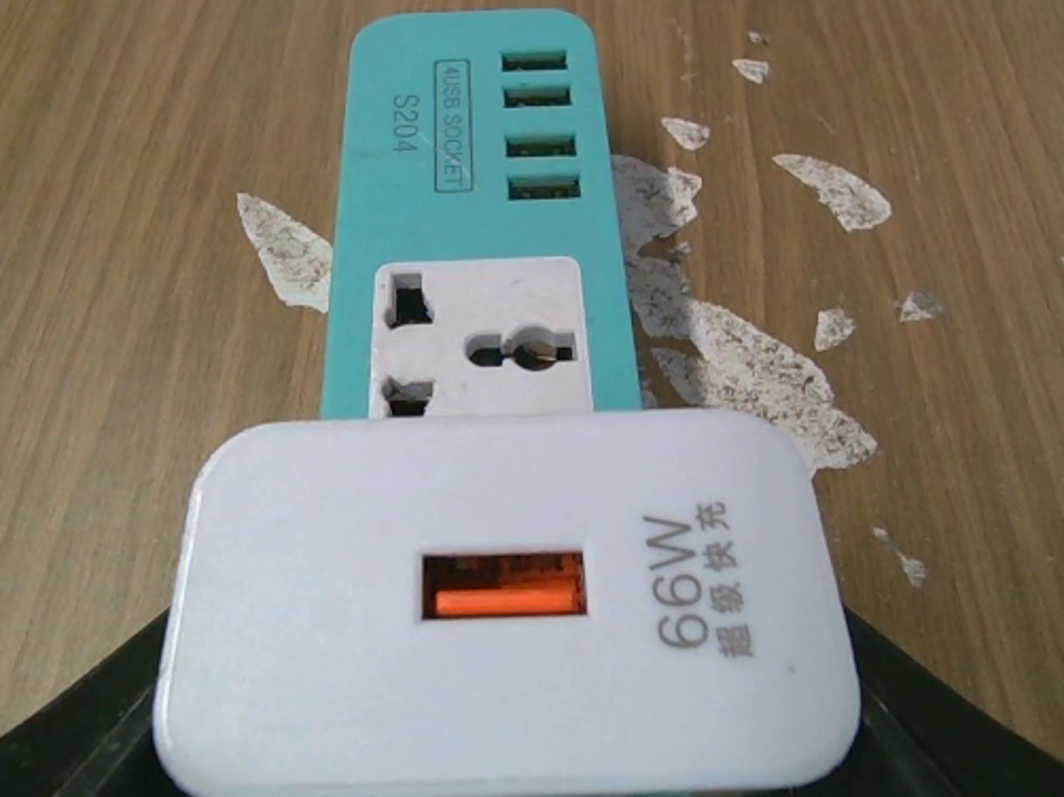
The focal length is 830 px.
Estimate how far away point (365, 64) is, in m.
0.161
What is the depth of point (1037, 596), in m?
0.139
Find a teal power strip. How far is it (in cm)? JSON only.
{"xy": [477, 149], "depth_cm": 15.0}
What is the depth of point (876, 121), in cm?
19.2
